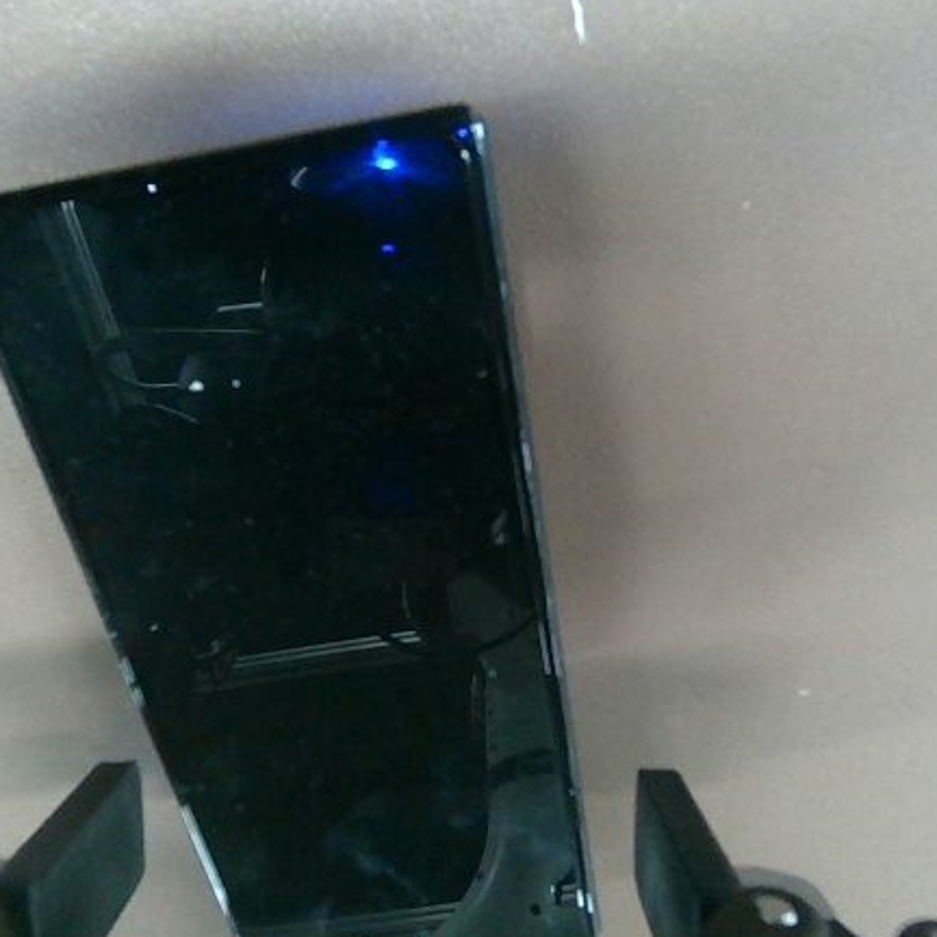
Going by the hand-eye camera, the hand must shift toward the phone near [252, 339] up.
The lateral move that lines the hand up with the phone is 0.016 meters left.
